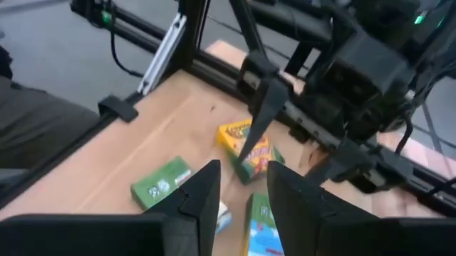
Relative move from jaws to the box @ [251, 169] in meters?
0.024 m to the right, then 0.115 m down, then 0.194 m forward.
